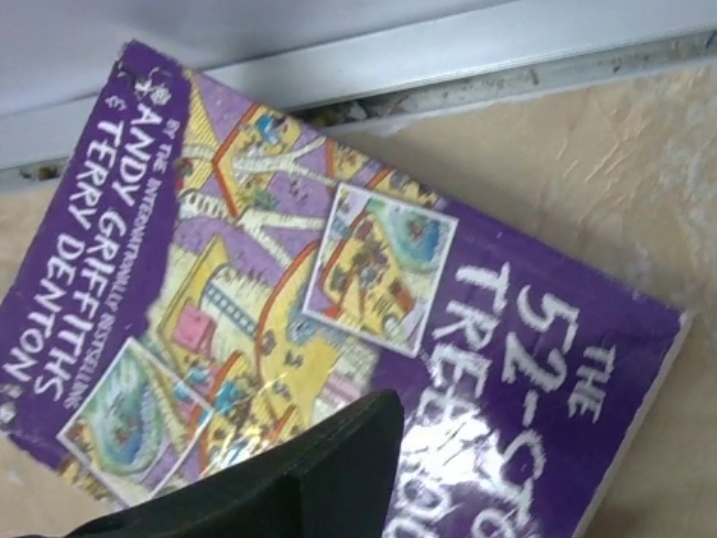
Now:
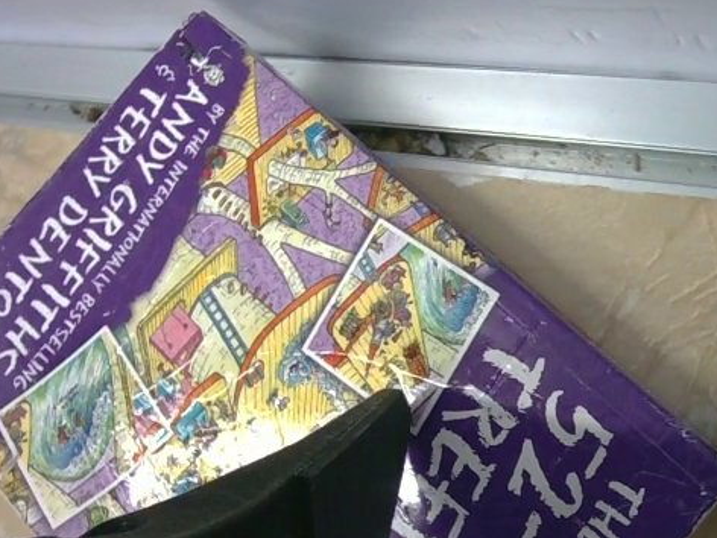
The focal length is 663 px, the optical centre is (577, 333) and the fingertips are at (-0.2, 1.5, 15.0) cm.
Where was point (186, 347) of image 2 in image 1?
[203, 336]
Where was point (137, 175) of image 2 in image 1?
[118, 200]
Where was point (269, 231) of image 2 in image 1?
[248, 219]
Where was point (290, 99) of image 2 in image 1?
[234, 99]
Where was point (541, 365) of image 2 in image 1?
[507, 269]
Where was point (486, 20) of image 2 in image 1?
out of view
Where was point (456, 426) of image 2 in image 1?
[448, 339]
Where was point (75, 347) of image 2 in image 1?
[109, 361]
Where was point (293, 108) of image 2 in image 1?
[239, 107]
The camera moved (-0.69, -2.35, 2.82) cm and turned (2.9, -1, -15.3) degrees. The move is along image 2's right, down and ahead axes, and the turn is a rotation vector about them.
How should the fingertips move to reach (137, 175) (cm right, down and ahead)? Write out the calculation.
Same point in image 1: (118, 200)
Lens distortion: small
Without the rotation = (118, 200) rotated by (-2.9, 1, 15.3) degrees = (186, 124)
Parallax in y = 124 − 175 = -51 px
Pixels from centre = 124 − 333 = -209 px
Depth = (focal length × move down − pixels from centre × move ahead) / parallax = (663 × (-2.35) − (-209) × 2.82) / (-51) = (-1558.05 − (-589.38)) / (-51) = -968.67 / (-51) = 19.0 cm
Right of the camera ≈ -12.8 cm
Down from the camera ≈ -4.6 cm
From the fingertips = (right, down, depth) − fingertips = (-12.8, -4.6, 19.0) − (-0.2, 1.5, 15.0) = (-12.6, -6.1, 4.0) cm
If I closed now, would that point be between the fingertips? no
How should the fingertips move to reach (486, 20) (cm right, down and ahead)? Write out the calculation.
Same point in image 1: out of view, so can't triangulate
Estimated depth ≈ 17.6 cm
Right of the camera = (x − centre x) × depth / focal length = (486 − 577) × 17.6 / 663 = -2.4 cm
Down from the camera = (y − centre y) × depth / focal length = (20 − 333) × 17.6 / 663 = -8.3 cm
From the fingertips = (right, down, depth) − fingertips = (-2.4, -8.3, 17.6) − (-0.2, 1.5, 15.0) = (-2.2, -9.8, 2.6) cm
If I closed now, would that point be between the fingertips? no
